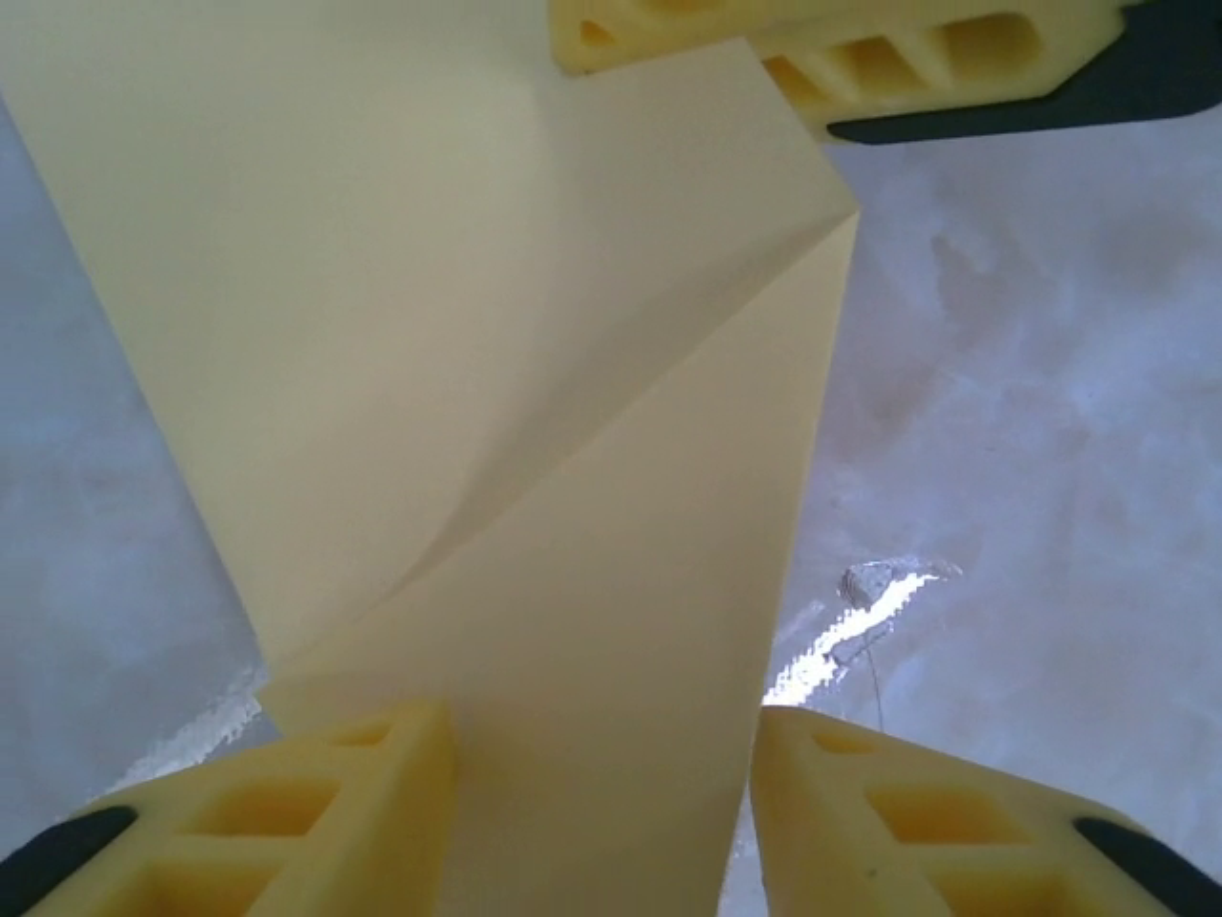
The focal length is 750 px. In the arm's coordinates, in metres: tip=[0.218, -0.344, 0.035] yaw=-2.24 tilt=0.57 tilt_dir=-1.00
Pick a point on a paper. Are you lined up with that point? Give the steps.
Paper: pixel (422, 425)
Spot straight below the gripper: (605, 739)
Error right in the image ~ -0.024 m
Error up in the image ~ 0.041 m
Image right, in the arm's axes = (cos(yaw), sin(yaw)) = (cos(-2.24), sin(-2.24)) = (-0.620, -0.784)
Image up, in the arm's axes = (-sin(yaw), cos(yaw)) = (0.784, -0.620)
Move = error right * image right + error up * image up = -0.024 * (-0.620, -0.784) + 0.041 * (0.784, -0.620) = (0.047, -0.007) m
Target = tip + move = (0.218, -0.344) + (0.047, -0.007) = (0.265, -0.351) m
Distance to move = sqrt(0.047**2 + (-0.007)**2) = 0.048 m
Lined up (within 0.02 m)? 0.048 >= 0.02, so no
